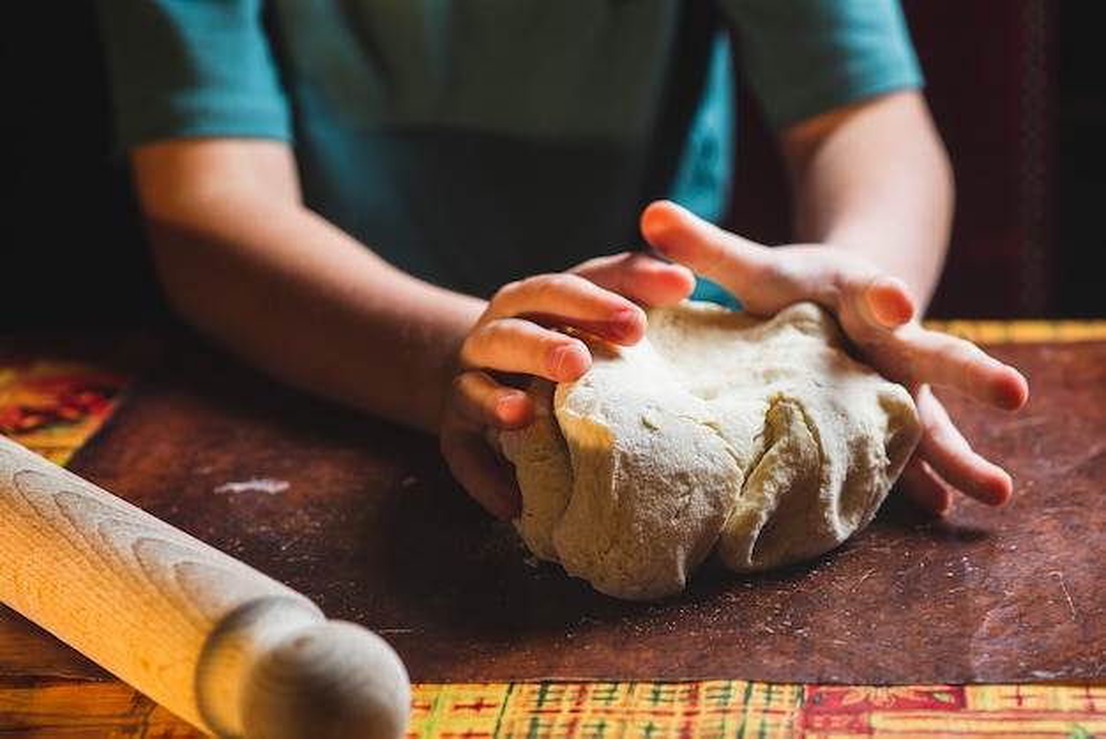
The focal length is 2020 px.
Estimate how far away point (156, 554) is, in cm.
80.2
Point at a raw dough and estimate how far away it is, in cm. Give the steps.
Position in the image: (709, 451)
Opposite edges: (525, 494), (910, 398)
Span in pixels = sqrt((910 - 525)^2 + (494 - 398)^2) = 397 px
Physical span ≈ 17.5 cm
Depth = focal length * physical span / span in pixels = 2020 * 17.5 / 397 = 89.0 cm
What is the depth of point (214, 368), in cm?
117.8
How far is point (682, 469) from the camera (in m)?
0.87
